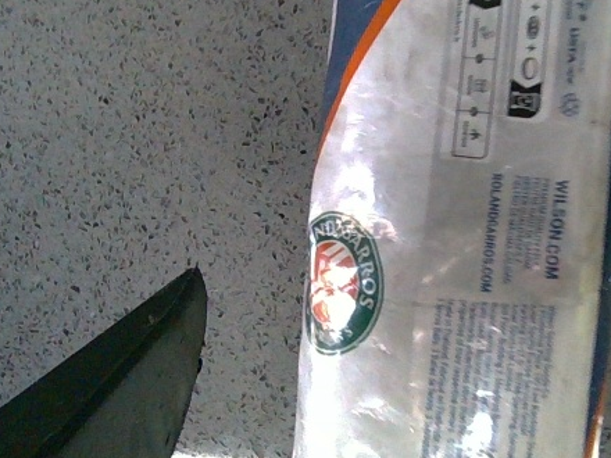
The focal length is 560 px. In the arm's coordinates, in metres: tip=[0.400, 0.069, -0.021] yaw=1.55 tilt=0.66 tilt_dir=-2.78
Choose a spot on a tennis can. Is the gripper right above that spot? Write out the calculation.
Tennis can: pixel (492, 174)
Going straight down, the gripper lands at: (424, 288)
Error right in the image ≈ 0.013 m
Error up in the image ≈ 0.020 m
Image right, in the arm's axes = (cos(yaw), sin(yaw)) = (cos(1.55), sin(1.55)) = (0.021, 1.000)
Image up, in the arm's axes = (-sin(yaw), cos(yaw)) = (-1.000, 0.021)
Move = error right × image right + error up × image up = 0.013 × (0.021, 1.000) + 0.020 × (-1.000, 0.021) = (-0.020, 0.013) m
Goal = tip + move = (0.400, 0.069) + (-0.020, 0.013) = (0.380, 0.082) m
Distance to move = √((-0.020)² + 0.013²) = 0.024 m
Lined up (within 0.02 m)? 0.024 ≥ 0.02, so no
